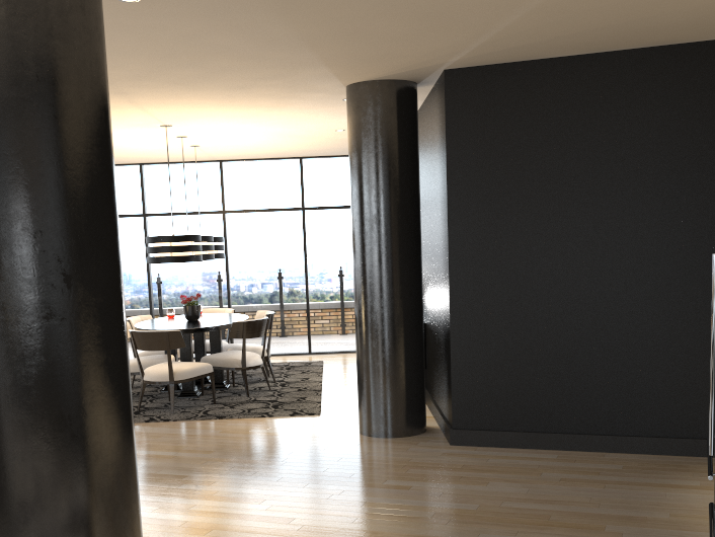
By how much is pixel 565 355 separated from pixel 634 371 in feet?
1.58

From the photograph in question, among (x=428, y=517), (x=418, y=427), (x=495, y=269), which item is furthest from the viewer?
(x=418, y=427)

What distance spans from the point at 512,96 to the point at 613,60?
0.69 m

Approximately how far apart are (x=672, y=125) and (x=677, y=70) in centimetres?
34

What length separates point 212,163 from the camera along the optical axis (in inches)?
494

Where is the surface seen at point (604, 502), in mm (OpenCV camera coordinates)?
(1426, 1344, 5055)

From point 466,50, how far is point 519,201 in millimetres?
1118

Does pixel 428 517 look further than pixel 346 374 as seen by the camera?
No

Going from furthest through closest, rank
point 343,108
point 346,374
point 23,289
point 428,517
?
1. point 346,374
2. point 343,108
3. point 428,517
4. point 23,289

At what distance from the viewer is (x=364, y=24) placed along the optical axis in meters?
5.18

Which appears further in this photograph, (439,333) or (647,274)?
(439,333)

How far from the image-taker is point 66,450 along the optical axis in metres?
3.48

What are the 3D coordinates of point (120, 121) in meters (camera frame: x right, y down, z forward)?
(-2.20, -1.35, 8.47)

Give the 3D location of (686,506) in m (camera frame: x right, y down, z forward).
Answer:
(1.85, 1.33, 4.92)

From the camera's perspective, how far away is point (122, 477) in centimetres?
367

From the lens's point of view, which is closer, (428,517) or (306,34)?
(428,517)

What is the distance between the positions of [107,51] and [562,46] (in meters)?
2.85

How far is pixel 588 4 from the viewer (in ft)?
16.2

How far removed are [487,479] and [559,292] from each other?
1.49 m

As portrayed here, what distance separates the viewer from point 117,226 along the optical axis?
148 inches

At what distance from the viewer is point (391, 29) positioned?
17.5 ft

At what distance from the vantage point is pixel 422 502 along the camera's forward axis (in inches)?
204

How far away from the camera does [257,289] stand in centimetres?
1260
